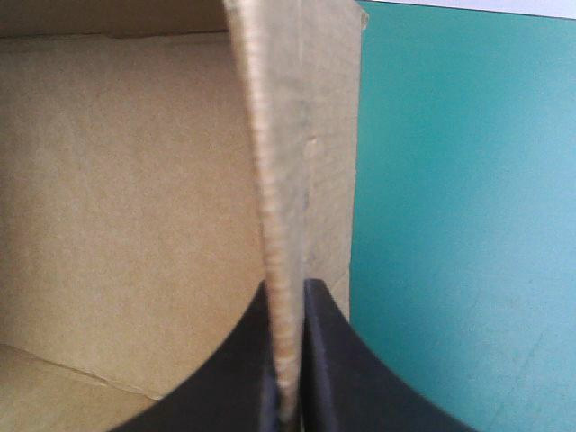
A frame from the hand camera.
Operator: please estimate depth for the spot at 190,380
[A] 7 cm
[B] 11 cm
Robot: A
Operator: The spot at 391,120 is it farther from camera than the spot at 305,371?
[A] Yes
[B] No
Robot: A
Operator: What is the distance between the camera and the spot at 429,107?
[A] 4 cm
[B] 44 cm
[C] 9 cm
[D] 20 cm
Robot: B
